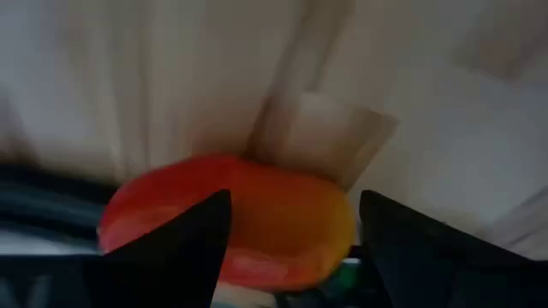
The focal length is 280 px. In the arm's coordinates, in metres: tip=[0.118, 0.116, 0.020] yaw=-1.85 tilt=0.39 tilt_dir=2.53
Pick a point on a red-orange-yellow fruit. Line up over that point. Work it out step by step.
Red-orange-yellow fruit: pixel (256, 223)
Going straight down, the gripper lands at: (306, 143)
Offset right in the image ≈ -0.017 m
Offset up in the image ≈ -0.008 m
Image right, in the arm's axes = (cos(yaw), sin(yaw)) = (cos(-1.85), sin(-1.85)) = (-0.276, -0.961)
Image up, in the arm's axes = (-sin(yaw), cos(yaw)) = (0.961, -0.276)
Move = offset right × image right + offset up × image up = -0.017 × (-0.276, -0.961) + (-0.008) × (0.961, -0.276) = (-0.003, 0.019) m
New position = tip + move = (0.118, 0.116) + (-0.003, 0.019) = (0.115, 0.135) m
Length of the move = √((-0.003)² + 0.019²) = 0.019 m
Already lined up (within 0.02 m)? 0.019 < 0.02, so yes
